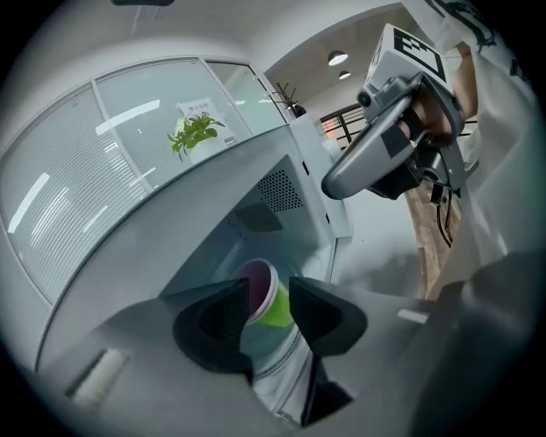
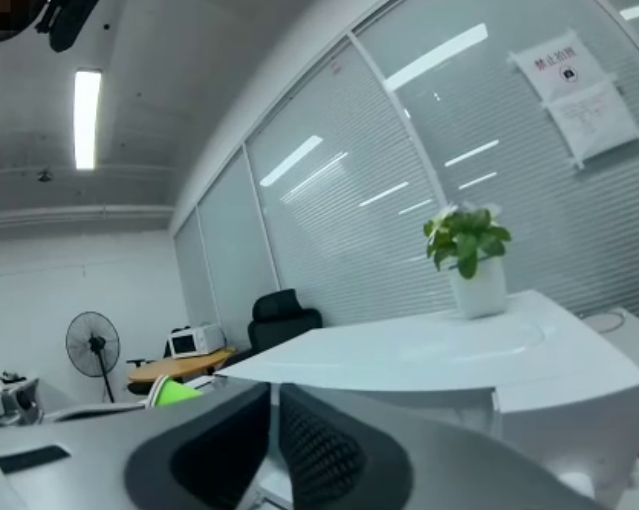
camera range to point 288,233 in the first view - 25.4 centimetres
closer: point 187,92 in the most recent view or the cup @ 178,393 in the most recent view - the cup @ 178,393 in the most recent view
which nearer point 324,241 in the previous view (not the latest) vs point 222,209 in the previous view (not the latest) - point 222,209 in the previous view (not the latest)
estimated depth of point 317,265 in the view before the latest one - 20.8 centimetres
